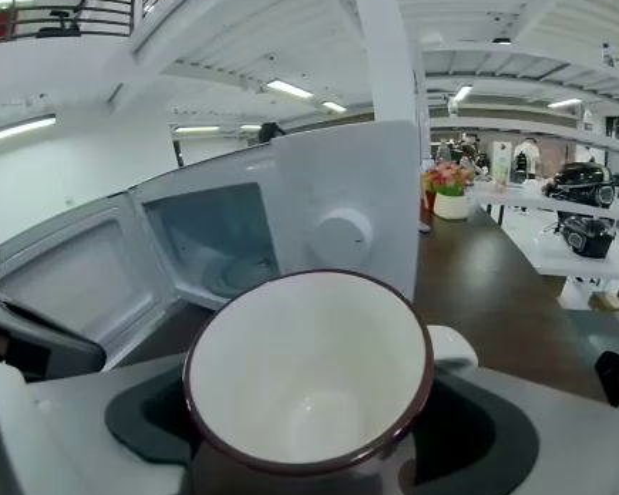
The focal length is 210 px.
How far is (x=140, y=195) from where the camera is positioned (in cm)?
30.3

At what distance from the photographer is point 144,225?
1.067 feet

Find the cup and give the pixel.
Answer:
[310, 390]

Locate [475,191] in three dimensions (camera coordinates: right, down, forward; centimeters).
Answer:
(97.3, -33.9, 105.9)

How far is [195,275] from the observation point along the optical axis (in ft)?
1.328

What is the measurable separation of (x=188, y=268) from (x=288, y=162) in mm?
369

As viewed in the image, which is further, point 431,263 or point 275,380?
point 431,263

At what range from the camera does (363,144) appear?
0.115 meters

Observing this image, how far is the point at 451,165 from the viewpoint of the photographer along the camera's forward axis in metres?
0.578

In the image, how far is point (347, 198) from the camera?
132mm

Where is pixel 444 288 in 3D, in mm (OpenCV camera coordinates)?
(238, 70, 337)

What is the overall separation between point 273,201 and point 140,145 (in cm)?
406.0

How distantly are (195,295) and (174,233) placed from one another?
128 mm

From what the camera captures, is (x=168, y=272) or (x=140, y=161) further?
(x=140, y=161)

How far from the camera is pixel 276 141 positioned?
0.459 feet

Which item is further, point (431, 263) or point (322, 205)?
point (431, 263)

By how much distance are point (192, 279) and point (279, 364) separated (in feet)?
1.227

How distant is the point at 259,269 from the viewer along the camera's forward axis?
39.7 centimetres
